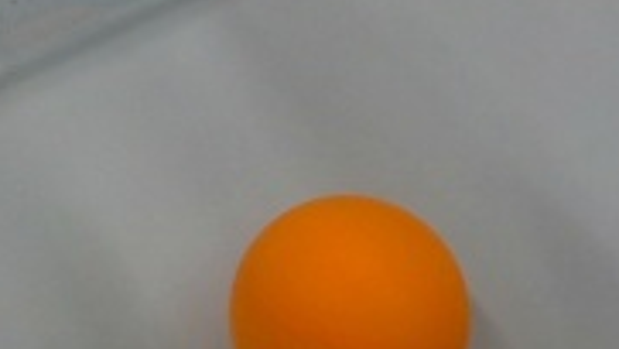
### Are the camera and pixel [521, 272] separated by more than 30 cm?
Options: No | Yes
No

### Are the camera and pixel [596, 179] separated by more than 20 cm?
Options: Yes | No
No

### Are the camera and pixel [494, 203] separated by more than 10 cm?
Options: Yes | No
Yes

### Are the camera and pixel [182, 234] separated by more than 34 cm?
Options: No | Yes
No

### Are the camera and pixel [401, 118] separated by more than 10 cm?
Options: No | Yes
Yes

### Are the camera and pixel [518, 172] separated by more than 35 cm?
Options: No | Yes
No

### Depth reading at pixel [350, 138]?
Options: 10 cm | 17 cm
17 cm

